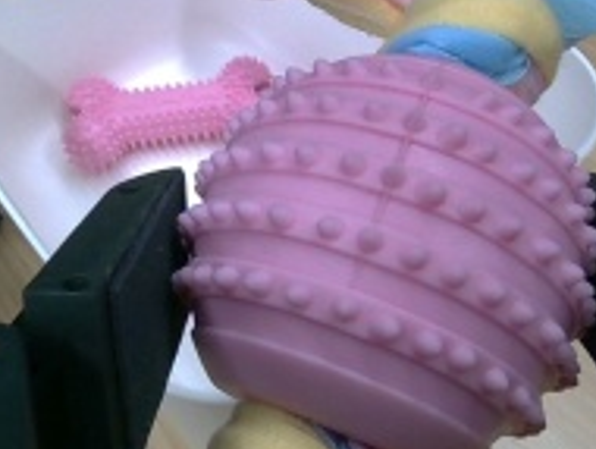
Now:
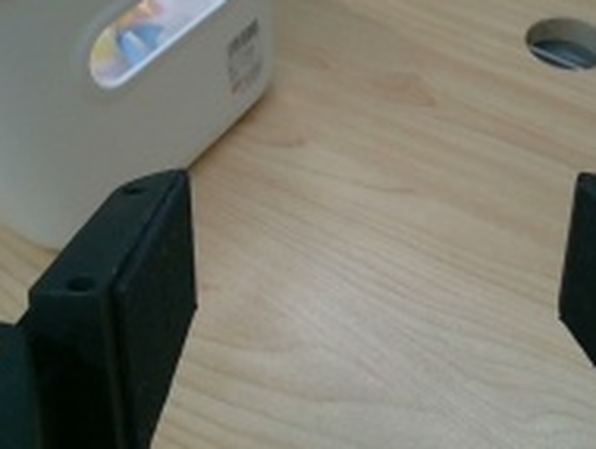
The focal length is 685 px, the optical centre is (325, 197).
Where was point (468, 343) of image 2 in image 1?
out of view
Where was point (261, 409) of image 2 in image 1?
out of view
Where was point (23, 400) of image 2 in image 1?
on the gripper
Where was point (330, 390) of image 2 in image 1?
out of view
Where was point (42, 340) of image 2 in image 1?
on the gripper
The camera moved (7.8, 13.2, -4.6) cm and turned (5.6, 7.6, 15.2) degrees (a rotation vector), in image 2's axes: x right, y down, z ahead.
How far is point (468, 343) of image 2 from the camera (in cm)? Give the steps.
Match in image 1: out of view, so can't triangulate
Estimated depth ≈ 28.8 cm
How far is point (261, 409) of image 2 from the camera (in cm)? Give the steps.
Match in image 1: out of view, so can't triangulate
Estimated depth ≈ 27.3 cm
